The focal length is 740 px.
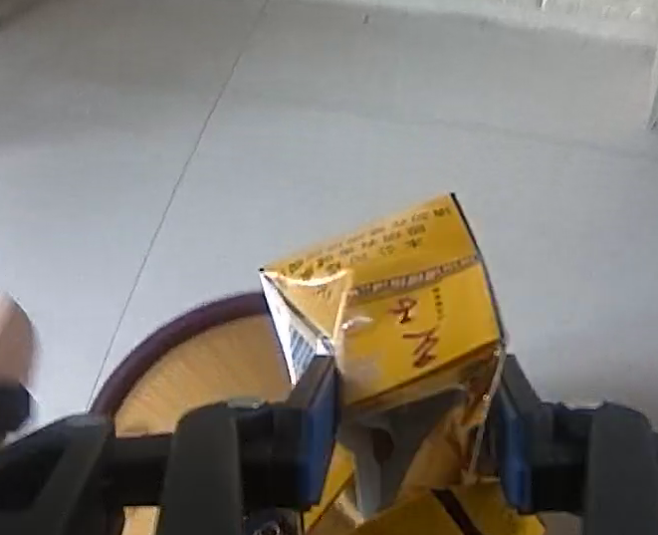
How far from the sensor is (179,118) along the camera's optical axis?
1.173m

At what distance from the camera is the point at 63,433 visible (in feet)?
0.301

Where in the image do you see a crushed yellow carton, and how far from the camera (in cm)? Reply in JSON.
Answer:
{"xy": [403, 308], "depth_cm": 13.5}

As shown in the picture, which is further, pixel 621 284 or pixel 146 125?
pixel 146 125

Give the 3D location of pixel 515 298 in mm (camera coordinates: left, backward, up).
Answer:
(-239, -939, -42)

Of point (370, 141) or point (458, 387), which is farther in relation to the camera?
point (370, 141)

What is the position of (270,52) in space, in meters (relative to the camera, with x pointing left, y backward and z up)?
(0.102, -1.199, 0.355)

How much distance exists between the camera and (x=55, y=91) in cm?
126.1

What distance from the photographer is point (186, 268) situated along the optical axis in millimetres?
1052

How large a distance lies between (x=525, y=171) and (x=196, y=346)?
685 millimetres

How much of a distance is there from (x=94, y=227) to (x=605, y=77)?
0.824 meters

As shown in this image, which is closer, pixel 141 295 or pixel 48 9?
pixel 141 295

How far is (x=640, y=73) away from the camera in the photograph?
41.26 inches

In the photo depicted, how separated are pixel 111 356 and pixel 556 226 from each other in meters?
0.642

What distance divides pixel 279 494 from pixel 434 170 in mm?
966

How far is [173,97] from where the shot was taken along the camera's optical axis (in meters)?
1.196

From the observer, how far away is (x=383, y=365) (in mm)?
131

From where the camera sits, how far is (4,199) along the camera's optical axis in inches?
46.25
